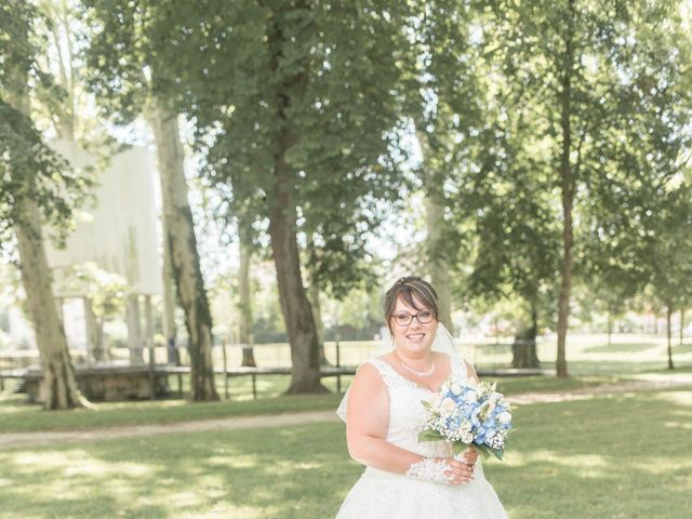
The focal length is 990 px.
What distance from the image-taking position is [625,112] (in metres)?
22.7

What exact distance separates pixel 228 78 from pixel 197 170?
299 centimetres

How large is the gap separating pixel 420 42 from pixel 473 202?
5.12m

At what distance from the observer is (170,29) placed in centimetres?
1962

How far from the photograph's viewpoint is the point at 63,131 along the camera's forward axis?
109ft

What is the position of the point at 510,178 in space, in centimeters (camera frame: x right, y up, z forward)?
(407, 199, 2455)

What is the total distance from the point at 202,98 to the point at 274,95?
1.45m

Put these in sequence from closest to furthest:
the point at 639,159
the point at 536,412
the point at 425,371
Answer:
the point at 425,371, the point at 536,412, the point at 639,159

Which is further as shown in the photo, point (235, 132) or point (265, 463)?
point (235, 132)

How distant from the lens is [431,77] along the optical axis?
20.5 meters

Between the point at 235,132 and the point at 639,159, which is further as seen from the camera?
the point at 639,159

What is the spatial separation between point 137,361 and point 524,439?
19.3 m

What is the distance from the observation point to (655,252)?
78.6ft

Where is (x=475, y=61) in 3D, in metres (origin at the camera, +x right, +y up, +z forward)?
(3.07, 4.72, 23.64)

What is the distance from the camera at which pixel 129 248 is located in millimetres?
33156

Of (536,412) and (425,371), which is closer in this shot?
(425,371)

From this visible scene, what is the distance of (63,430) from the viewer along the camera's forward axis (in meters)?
18.2

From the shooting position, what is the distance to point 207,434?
1596 centimetres

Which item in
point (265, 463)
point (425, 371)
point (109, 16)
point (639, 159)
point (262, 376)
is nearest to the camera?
point (425, 371)

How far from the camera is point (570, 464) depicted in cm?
1132

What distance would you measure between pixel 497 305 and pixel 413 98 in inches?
619

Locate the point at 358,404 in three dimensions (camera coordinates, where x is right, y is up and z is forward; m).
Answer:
(0.05, -0.63, 4.28)

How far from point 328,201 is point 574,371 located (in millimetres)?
20192
